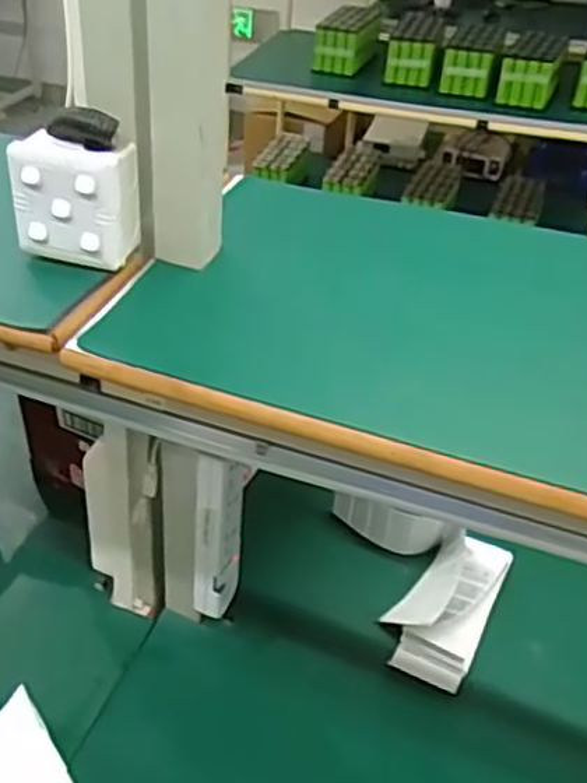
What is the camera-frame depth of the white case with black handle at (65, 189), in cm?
60.9
